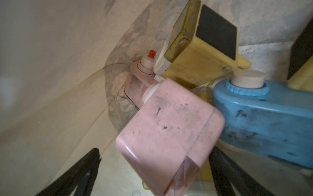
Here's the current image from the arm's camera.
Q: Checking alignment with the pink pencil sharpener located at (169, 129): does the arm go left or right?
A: right
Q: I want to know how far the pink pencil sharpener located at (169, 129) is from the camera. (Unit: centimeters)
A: 8.4
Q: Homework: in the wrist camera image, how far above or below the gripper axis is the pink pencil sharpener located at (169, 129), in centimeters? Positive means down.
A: -2.8
